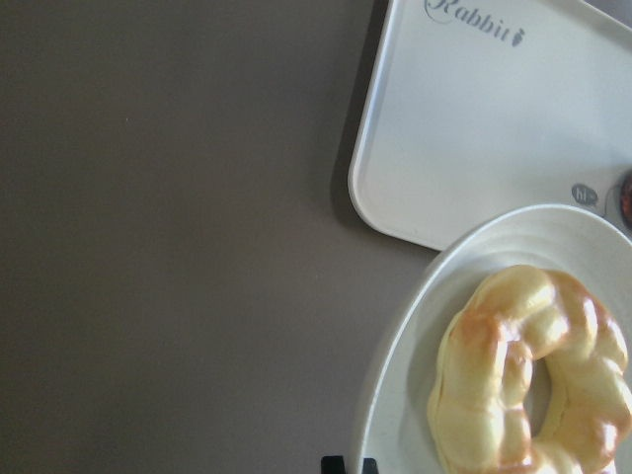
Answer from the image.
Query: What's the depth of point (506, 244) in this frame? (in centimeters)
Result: About 20.2 centimeters.
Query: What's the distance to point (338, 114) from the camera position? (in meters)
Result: About 0.322 meters.
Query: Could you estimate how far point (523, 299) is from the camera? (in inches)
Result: About 7.0 inches.
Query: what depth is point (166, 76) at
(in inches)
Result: About 11.3 inches.
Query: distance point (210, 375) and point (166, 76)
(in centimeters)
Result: About 19.0 centimeters.
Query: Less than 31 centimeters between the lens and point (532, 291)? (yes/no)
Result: Yes.
